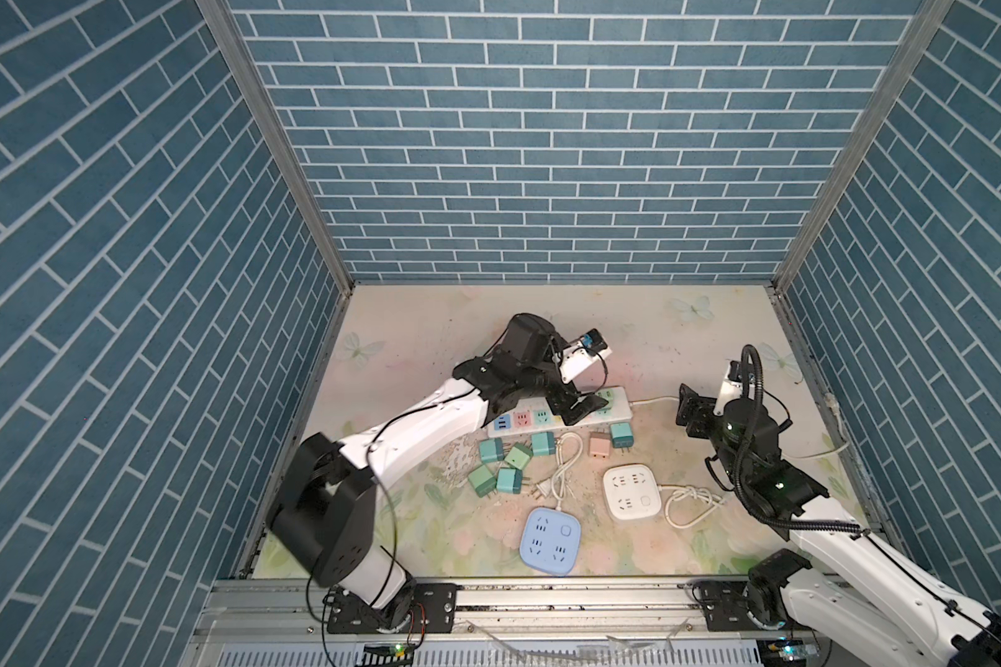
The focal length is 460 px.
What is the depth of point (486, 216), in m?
1.11
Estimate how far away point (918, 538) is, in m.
0.83
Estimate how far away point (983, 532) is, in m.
0.70
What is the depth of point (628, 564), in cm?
80.0
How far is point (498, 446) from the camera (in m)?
0.92
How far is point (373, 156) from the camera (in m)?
0.99
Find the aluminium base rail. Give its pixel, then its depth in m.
(521, 628), 0.745 m
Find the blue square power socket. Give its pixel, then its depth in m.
(549, 542), 0.796 m
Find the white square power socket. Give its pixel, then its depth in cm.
(632, 490), 85.7 cm
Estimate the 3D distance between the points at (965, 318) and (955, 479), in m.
0.26
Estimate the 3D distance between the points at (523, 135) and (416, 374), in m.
0.58
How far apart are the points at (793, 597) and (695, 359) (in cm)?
54.6
